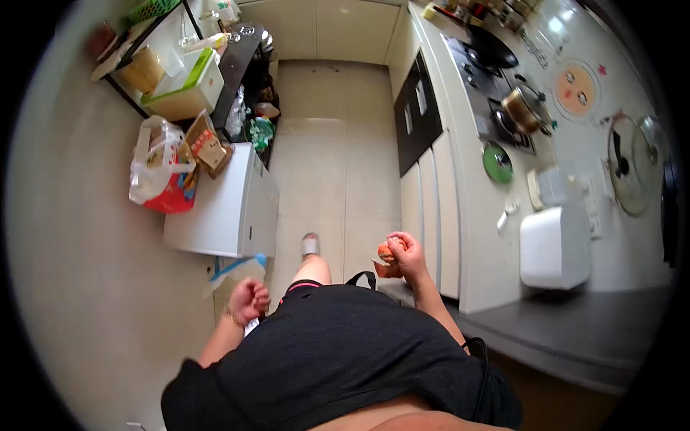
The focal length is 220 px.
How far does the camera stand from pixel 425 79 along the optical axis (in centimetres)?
91.4

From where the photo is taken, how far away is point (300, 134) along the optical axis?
1541 millimetres

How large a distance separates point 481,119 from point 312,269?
87.7 cm

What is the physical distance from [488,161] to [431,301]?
1.846 feet

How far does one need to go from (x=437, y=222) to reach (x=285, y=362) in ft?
2.708

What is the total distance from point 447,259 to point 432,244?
14.8 cm

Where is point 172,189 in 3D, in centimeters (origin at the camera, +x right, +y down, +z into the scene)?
(-56.4, -7.2, 58.1)

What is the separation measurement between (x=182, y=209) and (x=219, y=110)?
415 millimetres

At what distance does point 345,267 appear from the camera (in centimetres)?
135.1

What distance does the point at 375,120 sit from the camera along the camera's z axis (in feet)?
5.157

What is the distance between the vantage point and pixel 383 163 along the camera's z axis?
1.460 m

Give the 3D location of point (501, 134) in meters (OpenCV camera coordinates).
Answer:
(0.662, -0.316, 0.692)

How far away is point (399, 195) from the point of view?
1366 mm

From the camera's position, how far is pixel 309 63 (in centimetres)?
174.5

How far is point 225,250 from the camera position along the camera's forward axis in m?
0.777

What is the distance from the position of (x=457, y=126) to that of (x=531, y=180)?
1.256 feet

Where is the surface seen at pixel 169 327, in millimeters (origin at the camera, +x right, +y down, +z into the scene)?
(-1149, 782, 993)

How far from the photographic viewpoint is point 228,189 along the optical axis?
2.559 feet
